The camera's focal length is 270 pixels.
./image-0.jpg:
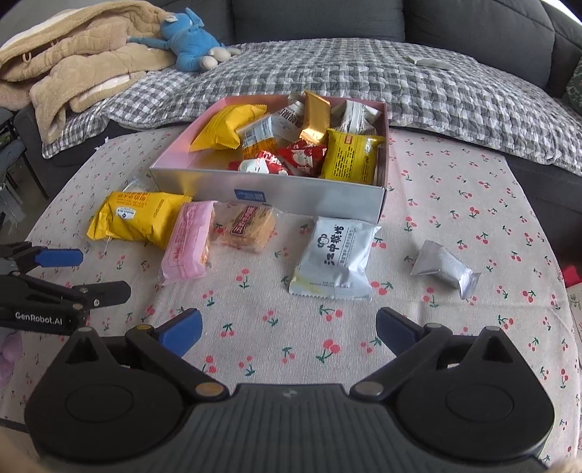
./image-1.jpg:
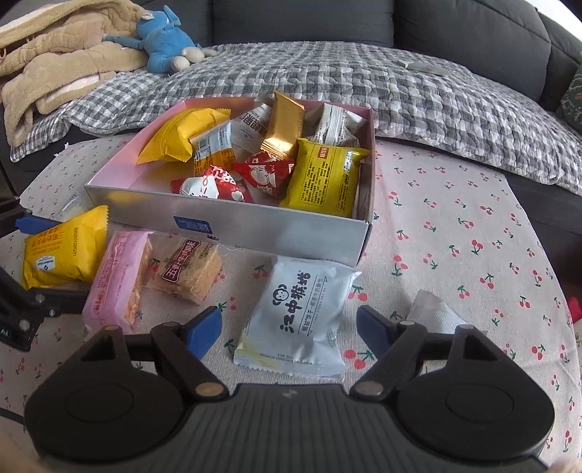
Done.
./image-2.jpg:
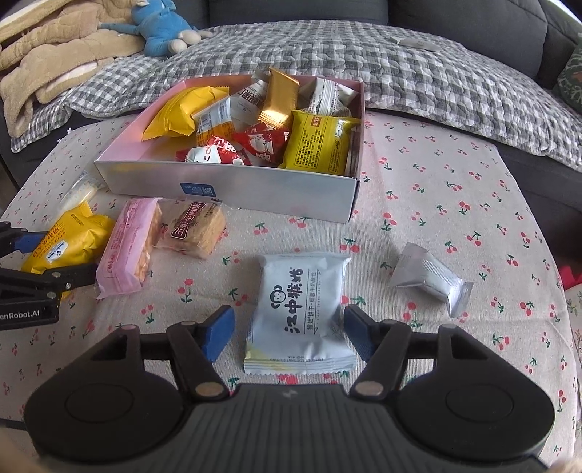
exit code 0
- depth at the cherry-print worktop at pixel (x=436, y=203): 8.5 in.
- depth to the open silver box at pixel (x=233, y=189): 7.9 in.
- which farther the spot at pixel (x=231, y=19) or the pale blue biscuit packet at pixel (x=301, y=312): The spot at pixel (x=231, y=19).
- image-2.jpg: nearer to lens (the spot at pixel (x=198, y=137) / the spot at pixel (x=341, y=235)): The spot at pixel (x=341, y=235).
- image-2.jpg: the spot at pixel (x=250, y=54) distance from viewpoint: 13.2 in.
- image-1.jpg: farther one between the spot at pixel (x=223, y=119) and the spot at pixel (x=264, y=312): The spot at pixel (x=223, y=119).
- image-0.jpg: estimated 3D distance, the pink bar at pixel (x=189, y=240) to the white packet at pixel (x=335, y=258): 4.6 in.
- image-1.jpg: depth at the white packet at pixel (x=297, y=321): 5.6 in.
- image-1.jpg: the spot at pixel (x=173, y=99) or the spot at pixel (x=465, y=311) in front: The spot at pixel (x=465, y=311).
